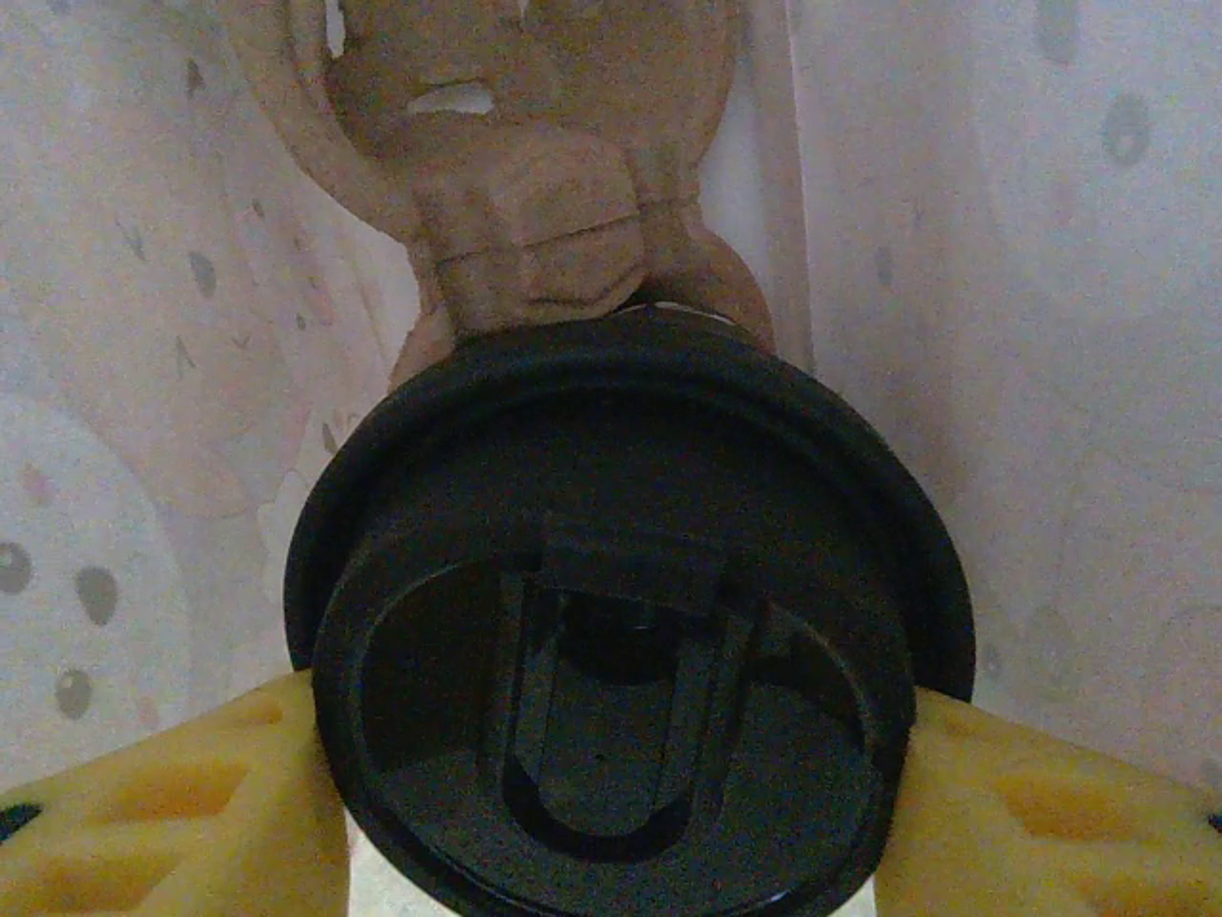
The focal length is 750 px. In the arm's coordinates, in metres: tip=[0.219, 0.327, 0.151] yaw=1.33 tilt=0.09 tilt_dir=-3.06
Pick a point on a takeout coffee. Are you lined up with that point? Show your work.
Takeout coffee: pixel (632, 648)
Spot straight below the gripper: (617, 727)
Offset right in the image ≈ 0.002 m
Offset up in the image ≈ 0.017 m
Image right, in the arm's axes = (cos(yaw), sin(yaw)) = (cos(1.33), sin(1.33)) = (0.238, 0.971)
Image up, in the arm's axes = (-sin(yaw), cos(yaw)) = (-0.971, 0.238)
Move = offset right × image right + offset up × image up = 0.002 × (0.238, 0.971) + 0.017 × (-0.971, 0.238) = (-0.016, 0.006) m
New position = tip + move = (0.219, 0.327) + (-0.016, 0.006) = (0.203, 0.333) m
Distance to move = √((-0.016)² + 0.006²) = 0.017 m
Lined up (within 0.02 m)? 0.017 < 0.02, so yes
